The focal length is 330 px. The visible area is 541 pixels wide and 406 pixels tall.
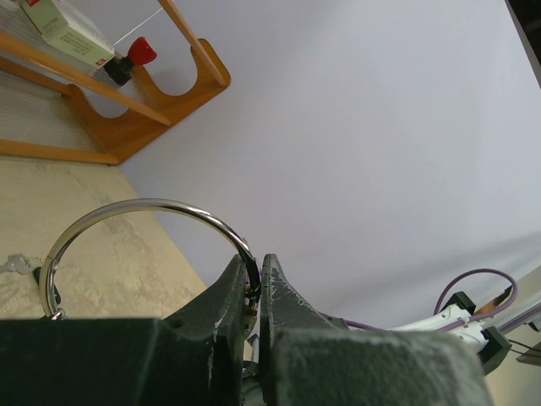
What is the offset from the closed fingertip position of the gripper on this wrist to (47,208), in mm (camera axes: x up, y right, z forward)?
(21, -300, 293)

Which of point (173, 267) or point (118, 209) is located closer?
point (118, 209)

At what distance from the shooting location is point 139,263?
564 mm

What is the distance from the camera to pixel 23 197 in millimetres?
413

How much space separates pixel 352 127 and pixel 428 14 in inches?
11.65

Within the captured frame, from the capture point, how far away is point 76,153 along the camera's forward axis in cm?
55.5

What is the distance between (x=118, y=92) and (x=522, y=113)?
0.86 m

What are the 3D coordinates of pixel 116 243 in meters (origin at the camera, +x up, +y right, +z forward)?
(-0.061, -0.261, 0.538)

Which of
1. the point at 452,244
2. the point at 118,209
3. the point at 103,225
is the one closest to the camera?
the point at 118,209

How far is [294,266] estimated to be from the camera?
0.78m

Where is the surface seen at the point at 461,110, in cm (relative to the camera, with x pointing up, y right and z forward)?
(22.1, 43.3, 75.4)

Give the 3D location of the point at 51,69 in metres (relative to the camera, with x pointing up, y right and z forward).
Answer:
(0.138, -0.226, 0.330)

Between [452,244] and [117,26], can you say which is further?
[452,244]

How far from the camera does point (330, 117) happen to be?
73.9 centimetres

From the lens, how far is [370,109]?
0.74m

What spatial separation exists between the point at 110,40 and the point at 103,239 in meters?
0.45

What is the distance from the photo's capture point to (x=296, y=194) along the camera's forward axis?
0.76m

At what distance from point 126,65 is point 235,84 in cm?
26.5

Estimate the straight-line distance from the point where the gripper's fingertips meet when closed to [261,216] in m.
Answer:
0.61

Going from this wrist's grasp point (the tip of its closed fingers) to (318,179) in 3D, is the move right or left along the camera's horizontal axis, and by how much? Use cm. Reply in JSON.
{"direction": "right", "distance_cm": 10.8}

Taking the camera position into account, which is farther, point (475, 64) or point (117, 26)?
point (475, 64)

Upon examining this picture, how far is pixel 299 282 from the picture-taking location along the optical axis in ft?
2.59

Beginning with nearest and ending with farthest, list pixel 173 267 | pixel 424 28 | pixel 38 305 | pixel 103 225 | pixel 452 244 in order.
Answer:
1. pixel 38 305
2. pixel 103 225
3. pixel 173 267
4. pixel 424 28
5. pixel 452 244

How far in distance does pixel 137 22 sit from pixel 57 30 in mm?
406

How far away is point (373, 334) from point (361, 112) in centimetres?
76.5

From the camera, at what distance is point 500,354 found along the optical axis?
17.78 inches

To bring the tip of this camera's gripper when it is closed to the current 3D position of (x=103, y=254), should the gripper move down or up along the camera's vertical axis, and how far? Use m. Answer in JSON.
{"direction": "down", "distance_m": 0.048}
